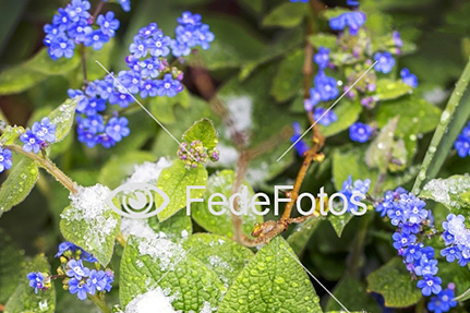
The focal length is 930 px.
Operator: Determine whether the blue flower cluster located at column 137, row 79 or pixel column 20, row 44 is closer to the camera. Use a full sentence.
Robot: Between the blue flower cluster located at column 137, row 79 and pixel column 20, row 44, the one that comes first in depth is the blue flower cluster located at column 137, row 79.
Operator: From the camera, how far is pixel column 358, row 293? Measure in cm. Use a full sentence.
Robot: From where the picture was taken, pixel column 358, row 293 is about 34.3 centimetres away.
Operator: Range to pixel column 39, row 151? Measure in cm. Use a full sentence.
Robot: The distance from the camera to pixel column 39, row 151 is 29.9 centimetres.
